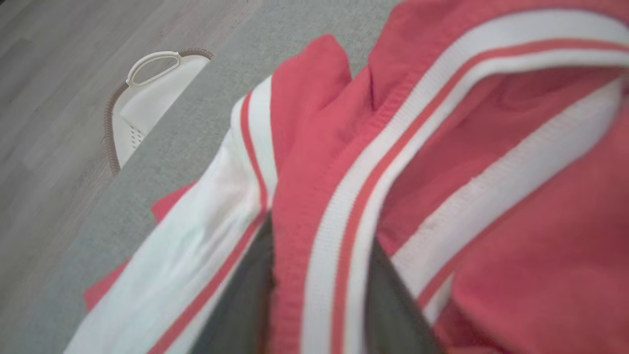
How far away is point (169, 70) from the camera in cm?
48.7

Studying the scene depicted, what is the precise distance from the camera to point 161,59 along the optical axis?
47.7 centimetres

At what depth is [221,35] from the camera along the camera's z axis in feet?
2.38

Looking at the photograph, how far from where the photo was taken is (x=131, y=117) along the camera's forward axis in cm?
49.0

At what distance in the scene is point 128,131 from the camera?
0.48 m

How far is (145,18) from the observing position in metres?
0.80

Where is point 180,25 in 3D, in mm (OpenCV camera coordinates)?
(-439, -528, 759)

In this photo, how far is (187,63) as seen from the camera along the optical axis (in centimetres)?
47.8

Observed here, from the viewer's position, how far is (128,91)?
48.7 cm

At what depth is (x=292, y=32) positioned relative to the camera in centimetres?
16.1

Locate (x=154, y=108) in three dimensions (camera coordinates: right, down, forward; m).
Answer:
(-0.337, -0.165, 0.495)

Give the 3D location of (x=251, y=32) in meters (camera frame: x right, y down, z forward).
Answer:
(-0.046, -0.112, 0.171)
